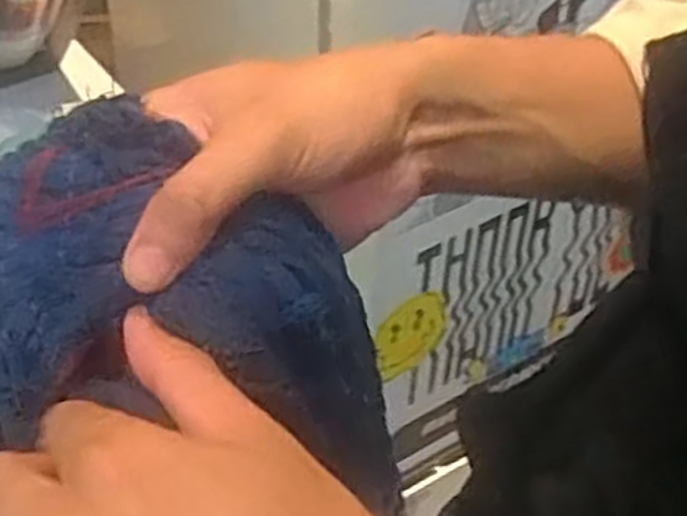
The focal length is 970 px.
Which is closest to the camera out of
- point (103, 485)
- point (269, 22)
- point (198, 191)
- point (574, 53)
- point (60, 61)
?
point (103, 485)

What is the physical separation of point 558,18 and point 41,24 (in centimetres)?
47.9

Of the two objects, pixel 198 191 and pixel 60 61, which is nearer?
pixel 198 191

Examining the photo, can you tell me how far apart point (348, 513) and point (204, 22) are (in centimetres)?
92.4

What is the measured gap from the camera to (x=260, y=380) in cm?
28.0

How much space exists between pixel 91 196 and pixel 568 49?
20.0 centimetres

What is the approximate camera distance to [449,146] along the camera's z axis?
347 mm

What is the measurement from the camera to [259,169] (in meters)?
0.287

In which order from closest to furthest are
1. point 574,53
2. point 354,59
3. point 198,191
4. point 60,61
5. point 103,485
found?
point 103,485 → point 198,191 → point 354,59 → point 574,53 → point 60,61

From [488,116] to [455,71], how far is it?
23 millimetres

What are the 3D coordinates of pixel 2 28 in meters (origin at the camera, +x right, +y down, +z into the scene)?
(-0.275, -0.185, 0.758)

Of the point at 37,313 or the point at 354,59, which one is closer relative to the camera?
the point at 37,313

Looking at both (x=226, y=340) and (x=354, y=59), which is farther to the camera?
(x=354, y=59)

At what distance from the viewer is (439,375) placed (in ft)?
3.871

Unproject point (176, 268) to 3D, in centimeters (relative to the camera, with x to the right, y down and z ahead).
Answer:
(-4.8, 0.3, 27.9)

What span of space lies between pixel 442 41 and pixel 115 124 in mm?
118

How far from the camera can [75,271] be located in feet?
0.933

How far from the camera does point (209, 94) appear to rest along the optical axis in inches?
12.42

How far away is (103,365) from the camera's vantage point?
303mm

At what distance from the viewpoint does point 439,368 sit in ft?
3.877

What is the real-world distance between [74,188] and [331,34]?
0.543 meters

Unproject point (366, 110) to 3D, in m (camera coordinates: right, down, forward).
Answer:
(0.007, -0.047, 0.313)

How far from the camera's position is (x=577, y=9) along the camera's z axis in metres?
0.954
